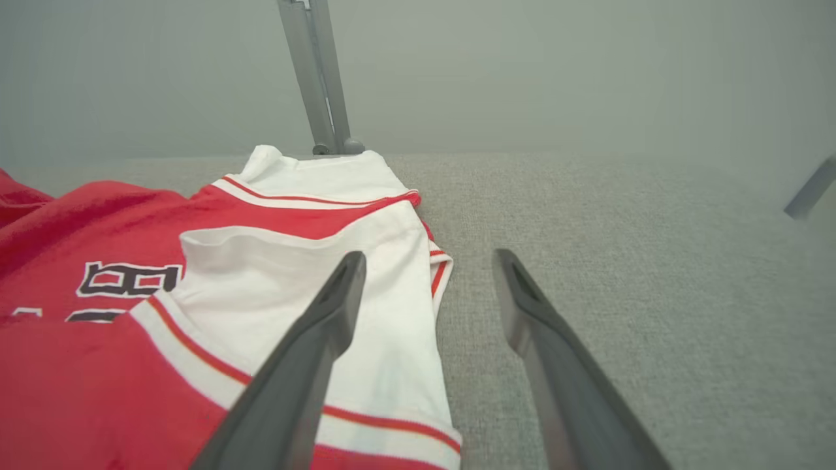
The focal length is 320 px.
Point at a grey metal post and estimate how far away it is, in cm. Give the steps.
Pixel: (317, 72)
Endpoints: (297, 81), (339, 71)
Span in the image = sqrt((339 - 297)^2 + (81 - 71)^2) = 43 px
True span ≈ 7.1 cm
Distance = focal length * true span / span in the image = 320 * 7.1 / 43 = 52.8 cm
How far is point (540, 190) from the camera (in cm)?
25.4
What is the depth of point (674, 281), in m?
0.183
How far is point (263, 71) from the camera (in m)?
0.508
